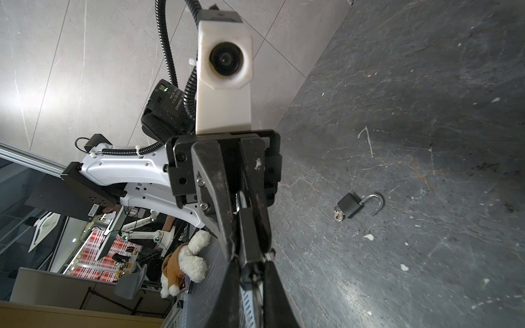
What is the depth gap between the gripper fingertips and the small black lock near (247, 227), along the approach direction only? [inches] Approx. 0.5 inches.
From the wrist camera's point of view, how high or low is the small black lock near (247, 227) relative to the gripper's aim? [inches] Up: 0.6 inches.
